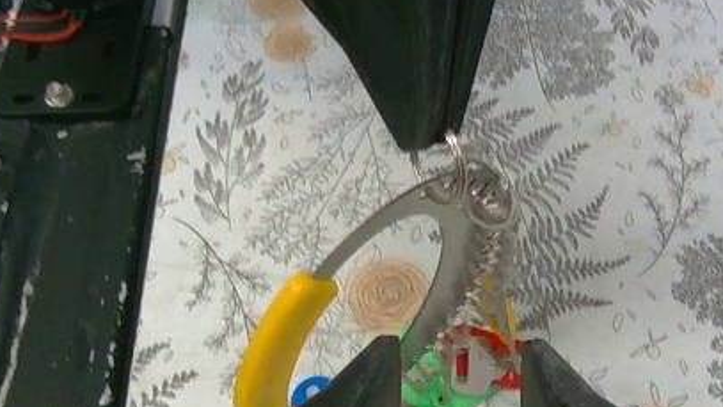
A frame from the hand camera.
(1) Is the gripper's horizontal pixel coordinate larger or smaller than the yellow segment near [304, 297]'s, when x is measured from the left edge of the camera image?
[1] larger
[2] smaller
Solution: 1
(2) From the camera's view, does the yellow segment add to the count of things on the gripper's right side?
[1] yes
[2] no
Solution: 2
